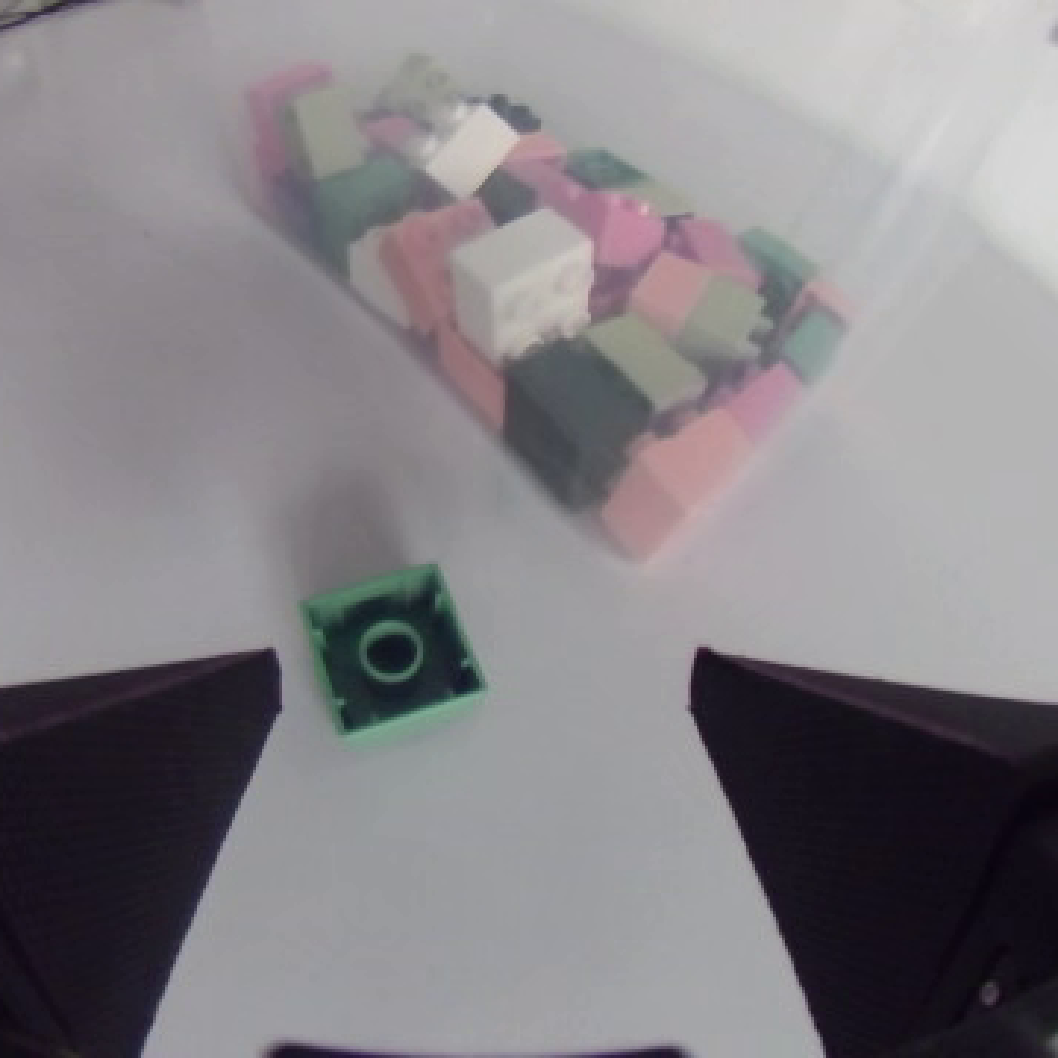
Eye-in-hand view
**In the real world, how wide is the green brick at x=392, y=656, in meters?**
0.032 m.

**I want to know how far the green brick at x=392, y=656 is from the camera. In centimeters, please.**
13.8 cm.

